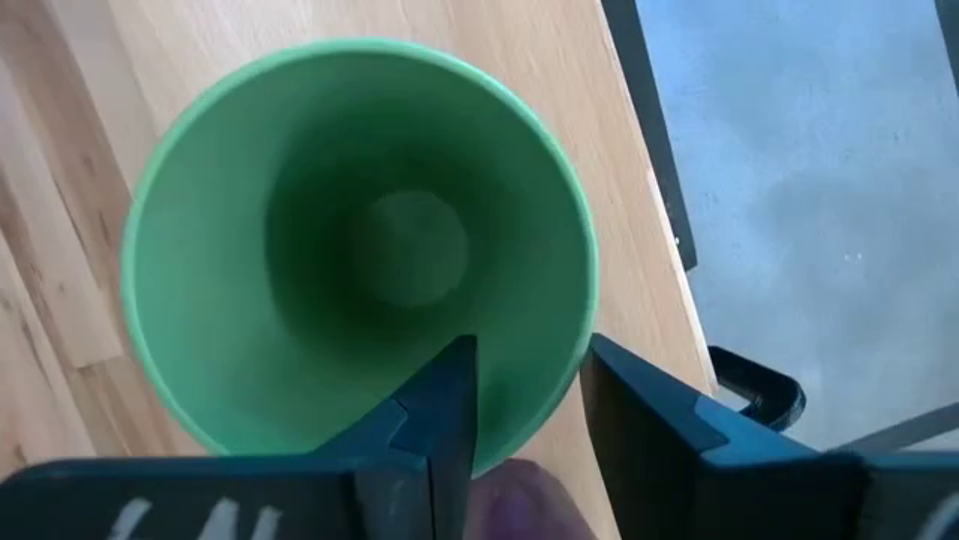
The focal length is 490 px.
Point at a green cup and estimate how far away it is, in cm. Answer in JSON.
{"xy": [345, 239], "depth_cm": 18.1}
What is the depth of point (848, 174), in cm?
131.0
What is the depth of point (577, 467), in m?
0.233
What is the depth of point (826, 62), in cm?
128.7
